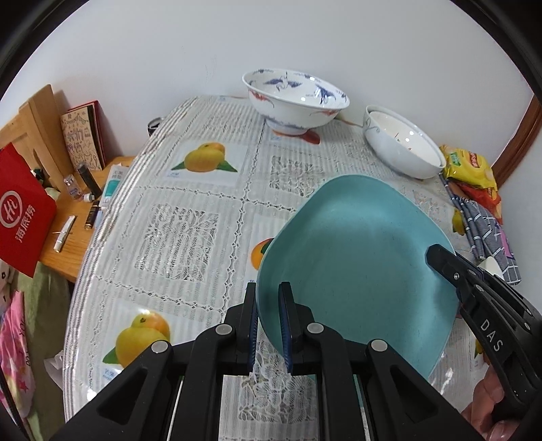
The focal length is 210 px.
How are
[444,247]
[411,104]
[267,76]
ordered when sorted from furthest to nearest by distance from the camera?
[411,104] > [267,76] > [444,247]

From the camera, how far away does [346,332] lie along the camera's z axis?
0.12m

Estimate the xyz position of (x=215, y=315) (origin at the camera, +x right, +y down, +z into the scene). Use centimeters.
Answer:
(-4.5, 6.9, 16.7)

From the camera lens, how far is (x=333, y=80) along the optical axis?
329 mm

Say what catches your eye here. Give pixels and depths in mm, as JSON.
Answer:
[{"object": "teal plate", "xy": [356, 258], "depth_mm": 141}]

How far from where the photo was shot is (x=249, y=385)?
14.1 centimetres

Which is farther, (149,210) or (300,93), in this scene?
(300,93)

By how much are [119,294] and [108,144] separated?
558 millimetres

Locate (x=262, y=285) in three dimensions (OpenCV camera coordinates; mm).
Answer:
(-3, 26, 110)

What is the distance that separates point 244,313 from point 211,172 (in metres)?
0.20

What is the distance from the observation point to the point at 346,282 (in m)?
0.14

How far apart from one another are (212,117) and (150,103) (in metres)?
0.23

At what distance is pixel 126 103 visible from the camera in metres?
0.36

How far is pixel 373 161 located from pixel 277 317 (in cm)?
33.2

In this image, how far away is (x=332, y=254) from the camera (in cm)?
13.9

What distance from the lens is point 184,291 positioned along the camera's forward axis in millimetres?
173

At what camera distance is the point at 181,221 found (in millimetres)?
207

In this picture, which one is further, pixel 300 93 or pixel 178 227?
pixel 300 93
